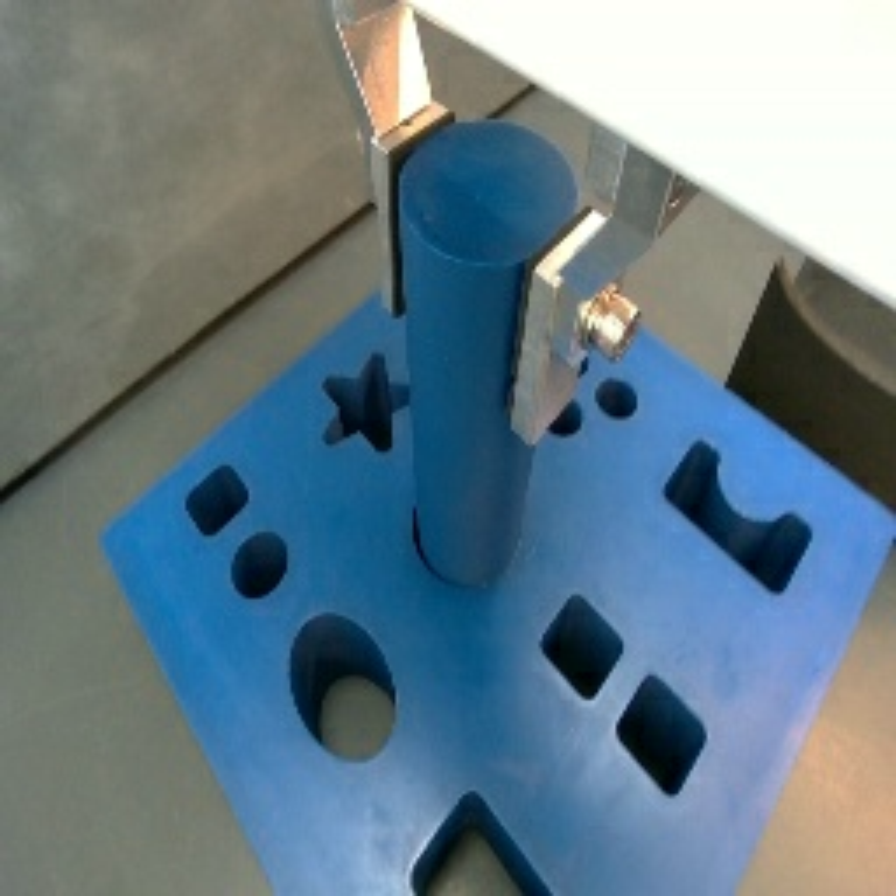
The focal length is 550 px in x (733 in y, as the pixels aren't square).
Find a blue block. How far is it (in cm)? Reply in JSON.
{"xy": [572, 733], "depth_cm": 17.9}
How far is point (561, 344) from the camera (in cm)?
11.6
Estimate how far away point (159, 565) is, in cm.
21.5
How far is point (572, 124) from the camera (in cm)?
43.5
